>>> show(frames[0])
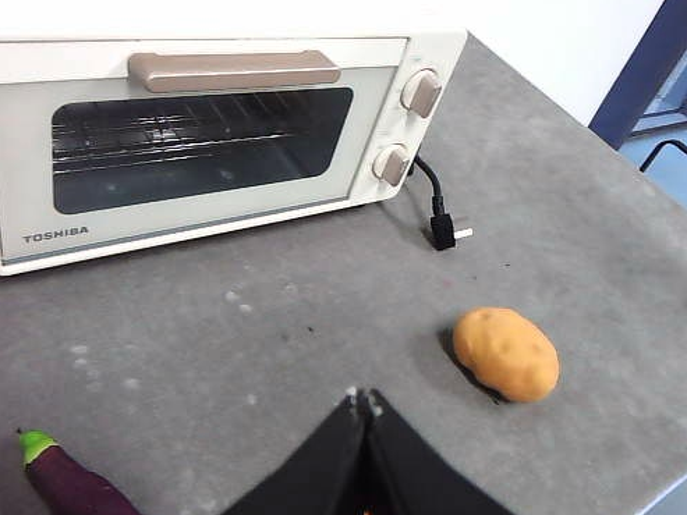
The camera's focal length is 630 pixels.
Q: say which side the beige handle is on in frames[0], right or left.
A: left
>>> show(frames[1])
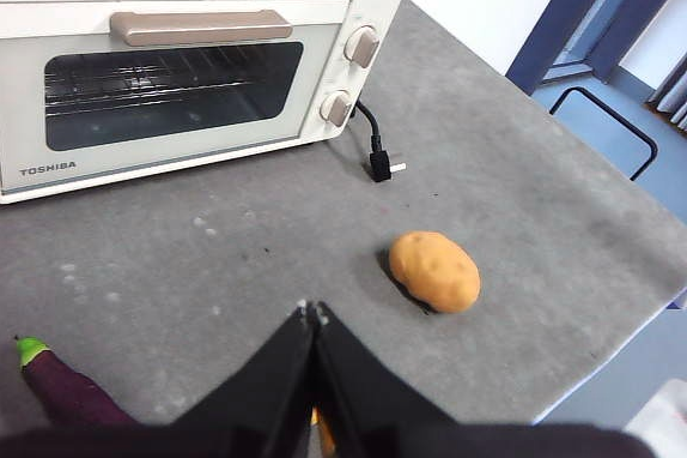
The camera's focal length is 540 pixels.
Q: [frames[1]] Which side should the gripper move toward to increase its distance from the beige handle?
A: right
